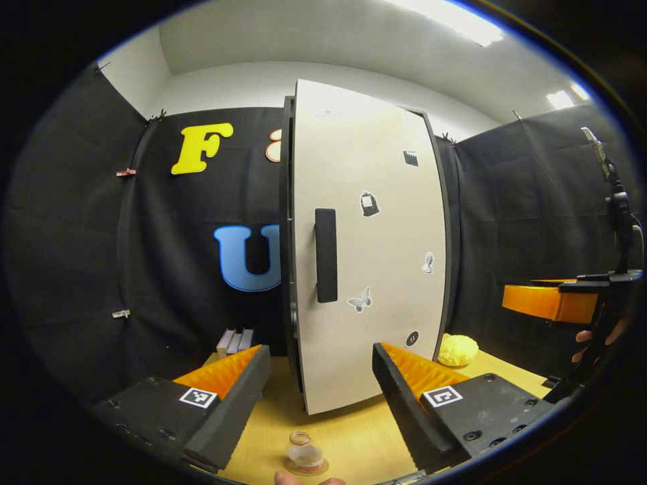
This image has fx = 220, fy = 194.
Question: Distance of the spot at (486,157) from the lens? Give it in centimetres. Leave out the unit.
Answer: 88.7

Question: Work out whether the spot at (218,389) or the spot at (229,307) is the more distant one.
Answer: spot at (229,307)

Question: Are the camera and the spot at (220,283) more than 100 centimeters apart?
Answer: No

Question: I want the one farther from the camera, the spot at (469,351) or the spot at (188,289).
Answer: spot at (188,289)

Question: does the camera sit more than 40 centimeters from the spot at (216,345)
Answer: Yes

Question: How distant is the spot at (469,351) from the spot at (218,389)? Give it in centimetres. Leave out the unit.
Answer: 84.7

